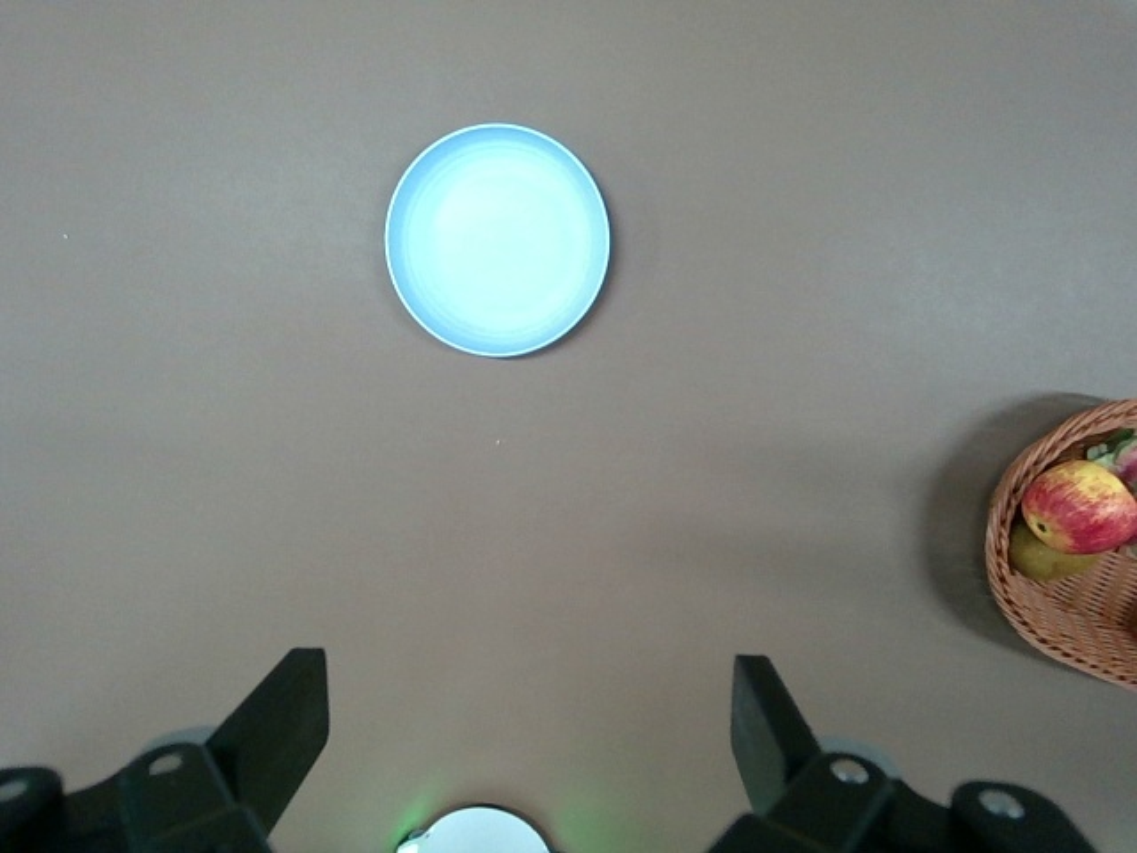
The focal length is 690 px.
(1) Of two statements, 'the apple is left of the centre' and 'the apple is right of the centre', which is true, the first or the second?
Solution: The second
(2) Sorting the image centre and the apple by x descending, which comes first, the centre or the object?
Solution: The object
